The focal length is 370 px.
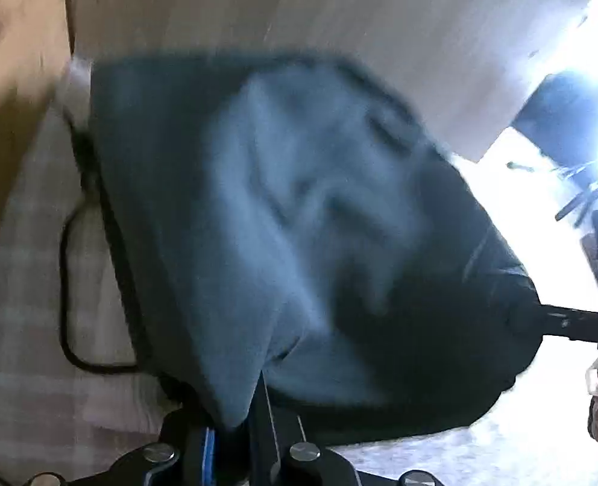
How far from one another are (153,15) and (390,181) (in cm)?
25.1

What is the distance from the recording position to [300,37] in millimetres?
325

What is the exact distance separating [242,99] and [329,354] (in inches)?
5.23

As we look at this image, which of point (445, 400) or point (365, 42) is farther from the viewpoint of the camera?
point (365, 42)

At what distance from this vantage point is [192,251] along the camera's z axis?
0.409 feet

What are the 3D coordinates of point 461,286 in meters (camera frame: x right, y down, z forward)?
(0.089, 0.021, 0.187)

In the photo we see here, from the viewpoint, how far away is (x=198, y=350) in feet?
0.349

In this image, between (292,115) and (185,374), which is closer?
(185,374)

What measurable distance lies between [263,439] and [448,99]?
1.514 feet

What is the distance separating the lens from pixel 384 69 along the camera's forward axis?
374 mm

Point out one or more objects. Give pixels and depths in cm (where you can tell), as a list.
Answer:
- checked bedcover (28, 355): 14.0 cm
- black cable (64, 295)
- dark garment (299, 234): 17.2 cm

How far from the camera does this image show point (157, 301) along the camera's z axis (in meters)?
0.115

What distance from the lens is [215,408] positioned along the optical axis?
0.097m

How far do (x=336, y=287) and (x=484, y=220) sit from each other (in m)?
0.114

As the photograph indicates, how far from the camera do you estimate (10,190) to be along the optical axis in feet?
0.595

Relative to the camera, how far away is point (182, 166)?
14.3cm

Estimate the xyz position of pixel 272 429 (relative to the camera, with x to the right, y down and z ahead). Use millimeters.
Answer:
(-6, 48, 87)

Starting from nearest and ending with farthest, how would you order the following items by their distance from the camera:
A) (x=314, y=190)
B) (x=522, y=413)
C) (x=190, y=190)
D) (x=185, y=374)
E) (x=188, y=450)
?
(x=188, y=450)
(x=185, y=374)
(x=190, y=190)
(x=314, y=190)
(x=522, y=413)
